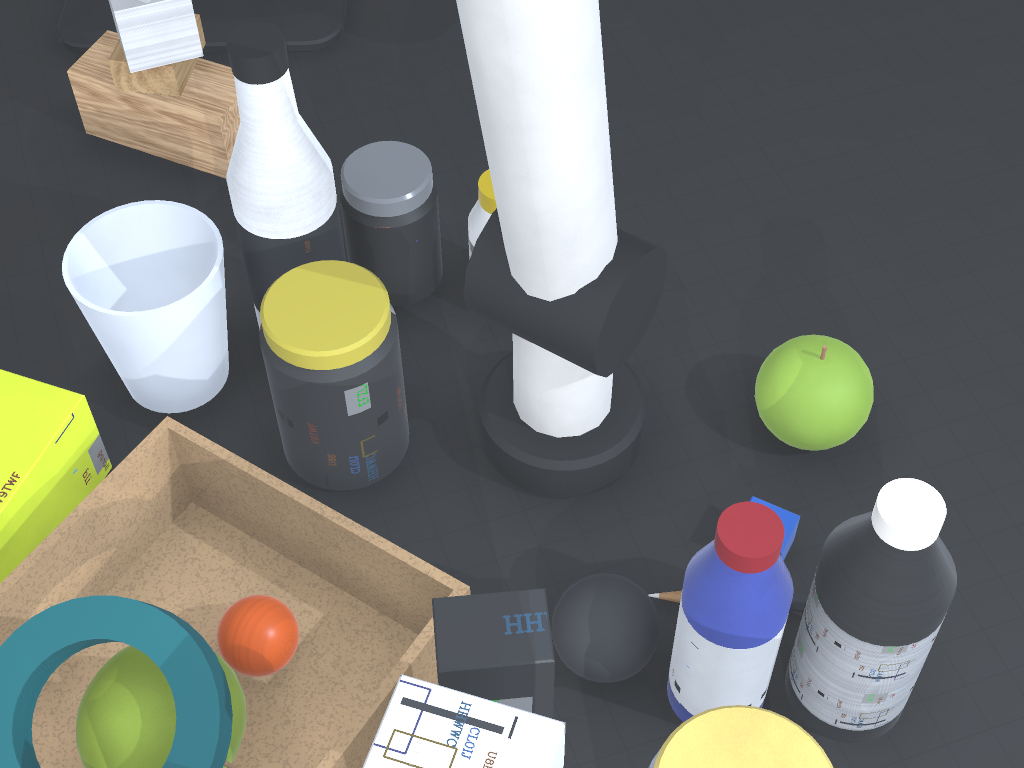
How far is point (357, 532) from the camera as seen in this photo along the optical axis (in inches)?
29.40

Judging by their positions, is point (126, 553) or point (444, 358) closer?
point (126, 553)

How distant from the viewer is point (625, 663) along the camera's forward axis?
0.74 metres

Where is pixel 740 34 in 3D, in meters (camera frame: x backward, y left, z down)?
(-1.116, -0.176, -0.269)

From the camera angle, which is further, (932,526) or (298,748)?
(298,748)

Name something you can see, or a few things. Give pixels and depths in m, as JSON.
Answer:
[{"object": "jar", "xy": [393, 218], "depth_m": 0.880}]

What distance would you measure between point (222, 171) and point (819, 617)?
1.782 feet

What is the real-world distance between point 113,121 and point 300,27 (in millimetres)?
170

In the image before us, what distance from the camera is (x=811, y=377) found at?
0.83 m

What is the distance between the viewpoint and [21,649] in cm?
67.0

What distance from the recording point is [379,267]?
0.91 metres

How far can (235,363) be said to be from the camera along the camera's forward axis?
91.6cm

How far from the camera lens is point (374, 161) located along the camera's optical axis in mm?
888

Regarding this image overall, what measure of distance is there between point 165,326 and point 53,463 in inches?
3.81

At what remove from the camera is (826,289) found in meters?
0.95

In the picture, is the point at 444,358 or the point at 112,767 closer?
the point at 112,767

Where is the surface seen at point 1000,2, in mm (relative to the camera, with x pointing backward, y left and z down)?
(-1138, -383, -299)

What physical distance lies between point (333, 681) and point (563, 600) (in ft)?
0.43
